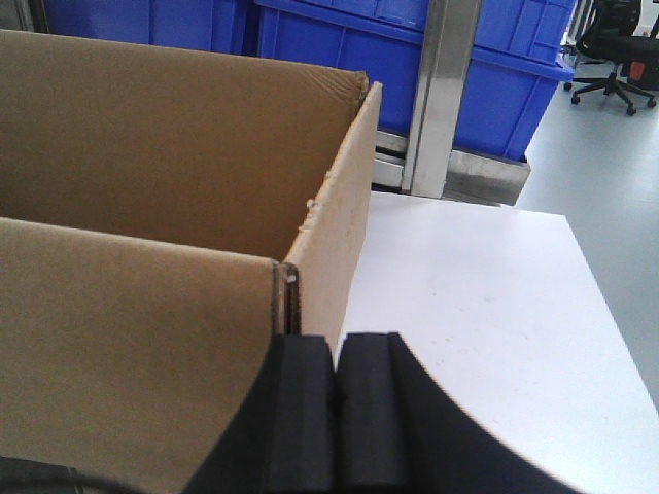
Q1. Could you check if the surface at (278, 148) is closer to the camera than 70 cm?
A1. Yes.

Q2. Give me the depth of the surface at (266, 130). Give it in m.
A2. Looks like 0.421 m.

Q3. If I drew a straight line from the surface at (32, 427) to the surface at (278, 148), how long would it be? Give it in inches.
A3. Around 10.6 in.

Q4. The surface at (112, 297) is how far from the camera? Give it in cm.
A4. 17.7 cm or so.

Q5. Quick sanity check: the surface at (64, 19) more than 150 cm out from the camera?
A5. No.

